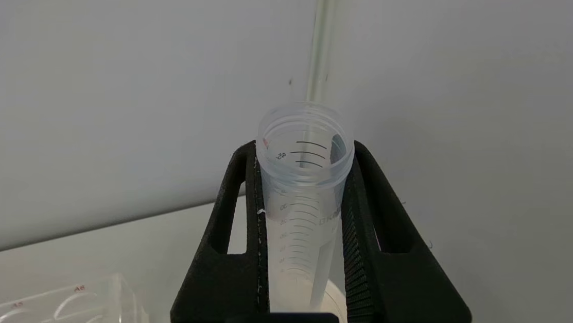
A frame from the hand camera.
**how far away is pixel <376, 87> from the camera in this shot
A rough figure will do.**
9 in

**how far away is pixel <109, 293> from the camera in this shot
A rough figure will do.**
8 in

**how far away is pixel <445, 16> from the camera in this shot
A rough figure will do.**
7 in

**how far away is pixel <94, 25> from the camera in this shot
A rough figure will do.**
9 in

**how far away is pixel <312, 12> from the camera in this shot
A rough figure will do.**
11 in

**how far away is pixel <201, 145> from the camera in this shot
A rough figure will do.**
13 in

